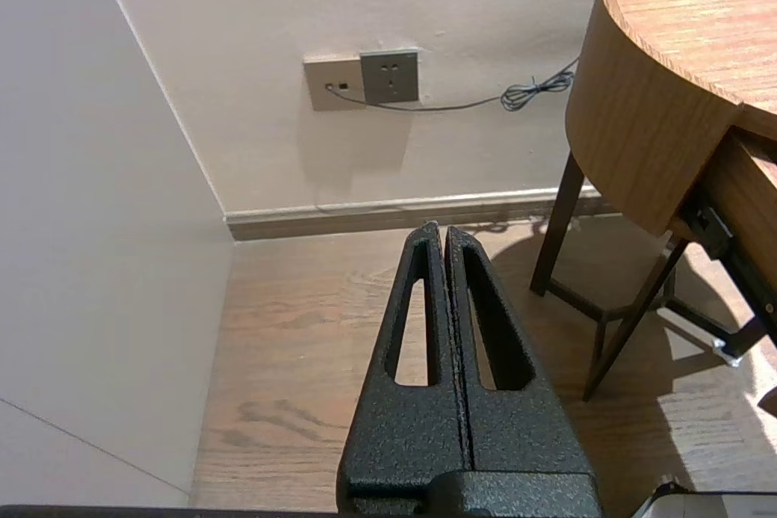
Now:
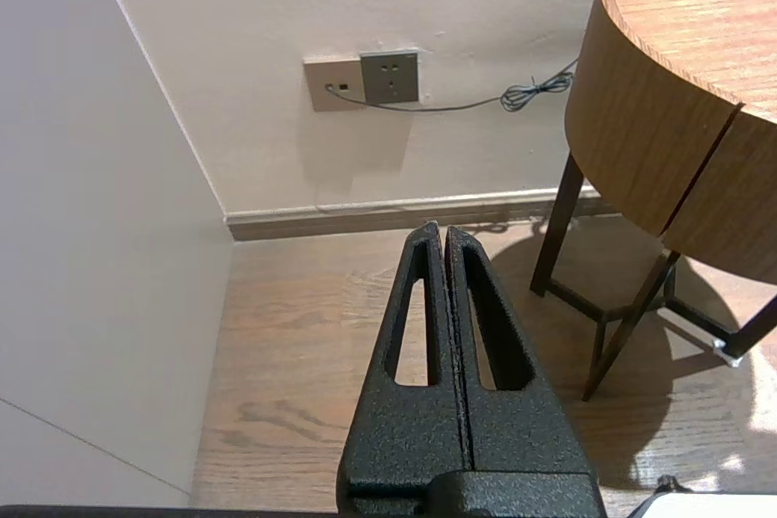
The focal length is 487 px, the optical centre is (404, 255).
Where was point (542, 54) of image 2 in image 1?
[543, 53]
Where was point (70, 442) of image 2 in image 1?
[70, 442]
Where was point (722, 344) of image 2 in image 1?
[721, 344]
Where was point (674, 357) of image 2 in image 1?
[674, 357]
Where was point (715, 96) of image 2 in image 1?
[716, 95]
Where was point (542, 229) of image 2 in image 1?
[542, 228]
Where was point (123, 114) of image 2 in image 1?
[123, 113]
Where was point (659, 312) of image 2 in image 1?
[659, 312]
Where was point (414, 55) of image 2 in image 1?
[414, 55]
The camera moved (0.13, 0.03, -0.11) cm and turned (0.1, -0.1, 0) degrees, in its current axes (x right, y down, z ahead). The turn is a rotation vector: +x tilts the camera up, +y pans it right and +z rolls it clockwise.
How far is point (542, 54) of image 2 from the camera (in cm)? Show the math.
Same point in image 1: (543, 53)
Lens distortion: small
Without the rotation = (543, 53) rotated by (-0.1, 0.1, 0) degrees = (544, 54)
Shift in x = 544 - 542 = 2 px, too small to triangulate
Depth ≈ 73.5 cm
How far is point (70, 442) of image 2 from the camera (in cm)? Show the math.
Same point in image 1: (70, 442)
Lens distortion: small
Without the rotation = (70, 442) rotated by (-0.1, 0.1, 0) degrees = (71, 443)
Shift in x = 71 - 70 = 1 px, too small to triangulate
Depth ≈ 47.4 cm
